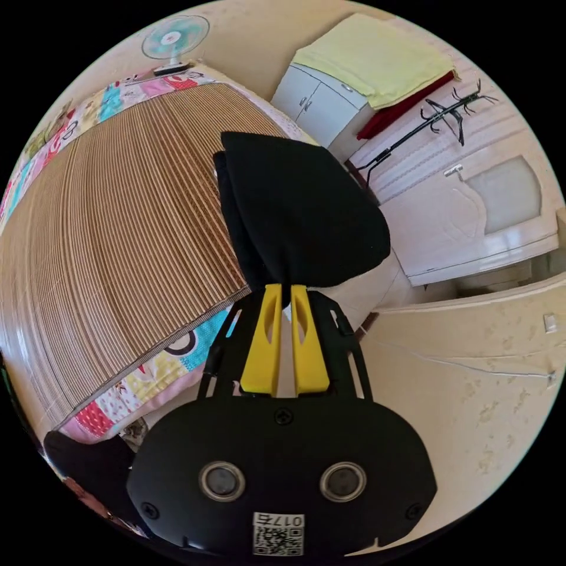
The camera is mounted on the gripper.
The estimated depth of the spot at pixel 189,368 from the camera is 0.32 metres.
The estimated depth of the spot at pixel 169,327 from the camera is 0.31 metres.
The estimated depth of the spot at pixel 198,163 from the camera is 0.31 metres.
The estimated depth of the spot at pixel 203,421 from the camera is 0.04 metres.
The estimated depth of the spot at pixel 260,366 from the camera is 0.07 metres.
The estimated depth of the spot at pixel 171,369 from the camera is 0.30 metres.
